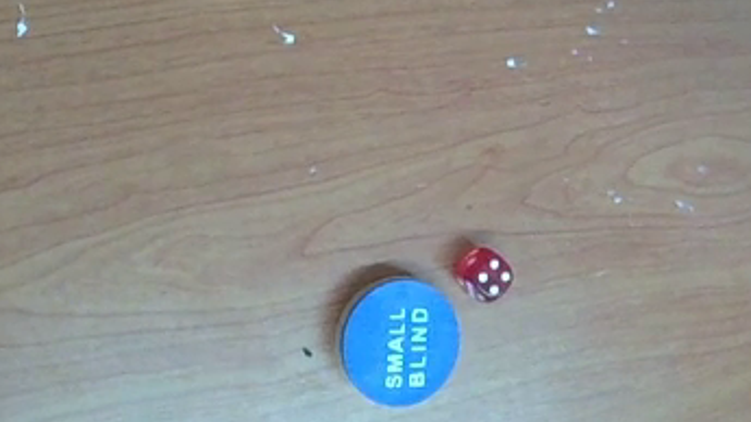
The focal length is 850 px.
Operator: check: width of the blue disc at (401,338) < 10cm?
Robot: yes
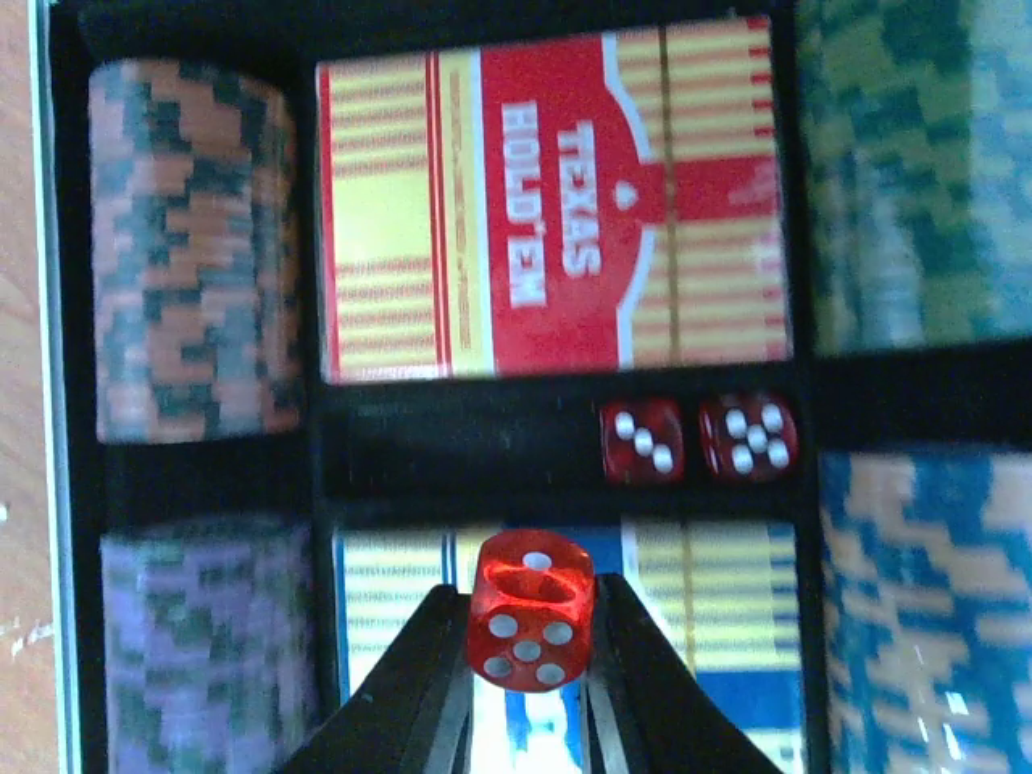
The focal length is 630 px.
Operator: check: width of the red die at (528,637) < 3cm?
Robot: yes
